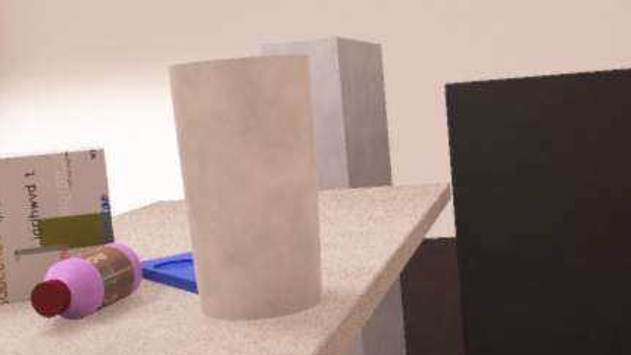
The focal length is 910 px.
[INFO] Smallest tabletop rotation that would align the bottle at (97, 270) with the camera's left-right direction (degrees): 72
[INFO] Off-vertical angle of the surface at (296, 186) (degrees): 2
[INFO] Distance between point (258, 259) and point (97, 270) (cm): 15.8
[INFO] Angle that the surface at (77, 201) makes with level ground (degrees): 90
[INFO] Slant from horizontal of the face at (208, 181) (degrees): 88
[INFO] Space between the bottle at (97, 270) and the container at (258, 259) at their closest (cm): 7.8
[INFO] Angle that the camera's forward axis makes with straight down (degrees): 85
